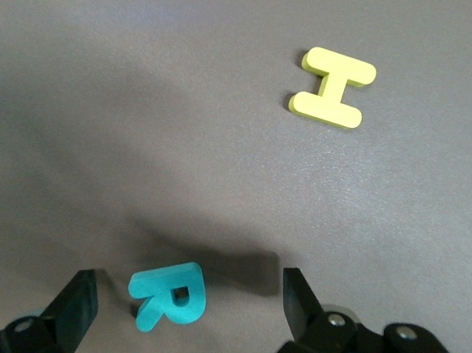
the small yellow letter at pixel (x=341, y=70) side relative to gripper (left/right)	right
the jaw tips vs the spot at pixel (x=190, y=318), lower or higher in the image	higher
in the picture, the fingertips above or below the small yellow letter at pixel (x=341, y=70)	below
